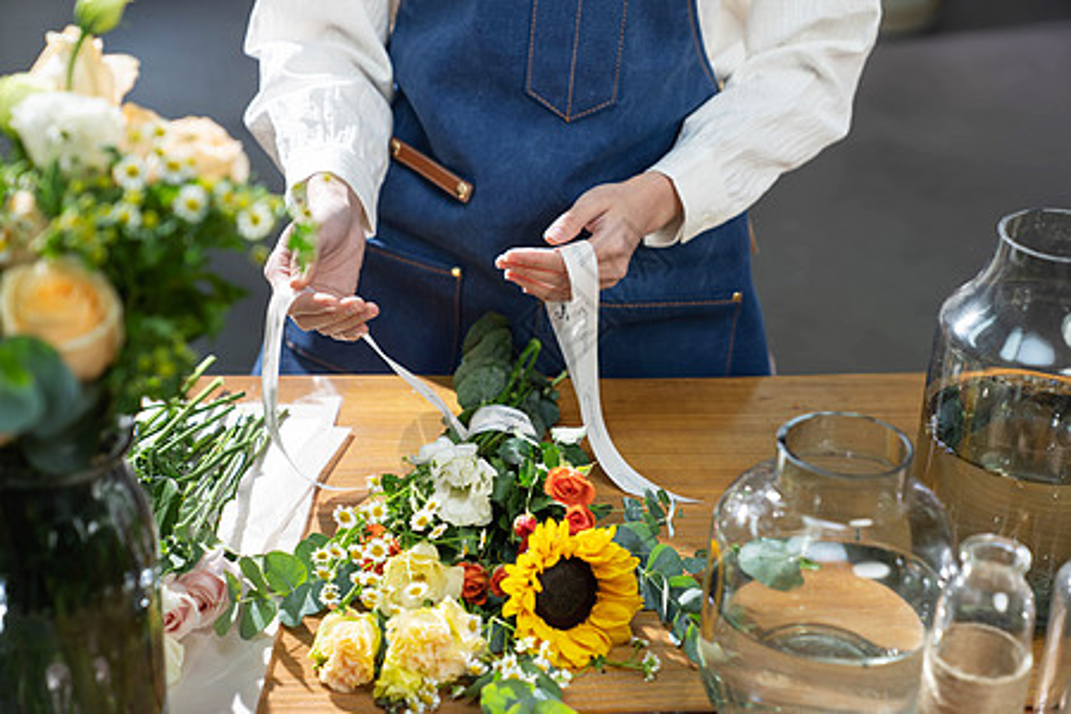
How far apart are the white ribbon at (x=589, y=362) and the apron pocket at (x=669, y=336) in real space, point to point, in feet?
approx. 0.9 feet
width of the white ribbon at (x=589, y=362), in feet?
approx. 0.1 feet
